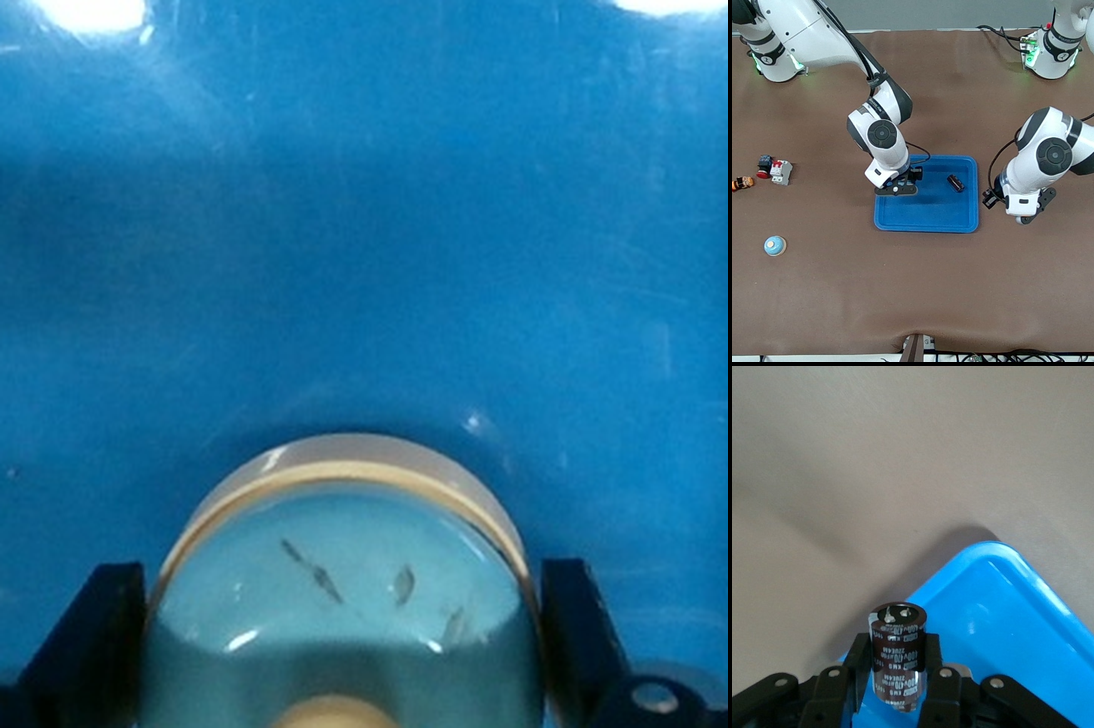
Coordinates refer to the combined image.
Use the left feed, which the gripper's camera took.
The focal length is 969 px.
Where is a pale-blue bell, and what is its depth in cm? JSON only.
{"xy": [345, 632], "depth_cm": 12.1}
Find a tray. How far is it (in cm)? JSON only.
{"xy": [350, 93], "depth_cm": 16.0}
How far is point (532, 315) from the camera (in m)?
0.16
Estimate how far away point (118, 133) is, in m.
0.16
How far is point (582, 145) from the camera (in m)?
0.16
